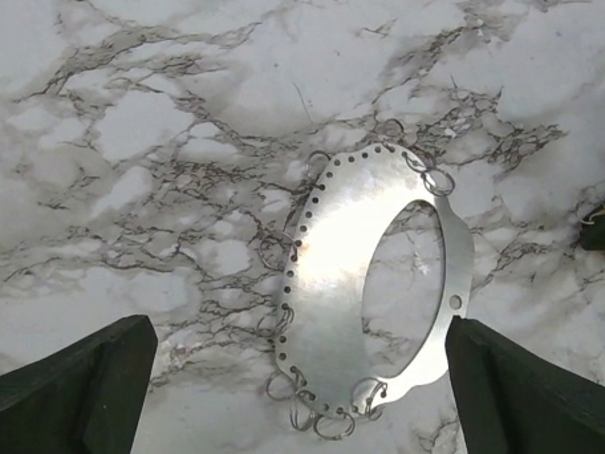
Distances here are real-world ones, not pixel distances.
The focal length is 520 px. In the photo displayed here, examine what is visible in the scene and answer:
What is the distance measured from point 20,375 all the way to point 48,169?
0.780ft

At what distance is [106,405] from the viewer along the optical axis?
11.7 cm

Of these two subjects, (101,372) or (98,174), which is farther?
(98,174)

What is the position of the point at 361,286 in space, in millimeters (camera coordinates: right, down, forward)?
(36, 37, 318)

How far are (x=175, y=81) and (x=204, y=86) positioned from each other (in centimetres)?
1.8

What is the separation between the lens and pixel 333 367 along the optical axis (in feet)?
0.99

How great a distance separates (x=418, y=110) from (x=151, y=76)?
17.5 cm

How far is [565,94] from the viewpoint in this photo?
38.3 cm

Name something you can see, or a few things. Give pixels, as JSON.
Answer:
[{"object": "keyring", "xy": [338, 238]}]

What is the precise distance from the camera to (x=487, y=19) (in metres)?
0.39

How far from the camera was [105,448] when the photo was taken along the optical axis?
116mm

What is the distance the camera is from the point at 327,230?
1.064 feet

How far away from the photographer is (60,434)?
3.83 inches

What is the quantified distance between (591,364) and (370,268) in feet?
0.53

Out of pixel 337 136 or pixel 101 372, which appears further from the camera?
pixel 337 136

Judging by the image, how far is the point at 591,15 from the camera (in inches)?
16.04

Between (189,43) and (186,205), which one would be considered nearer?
(186,205)

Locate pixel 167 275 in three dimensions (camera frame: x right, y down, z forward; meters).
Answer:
(-0.078, 0.028, 0.302)
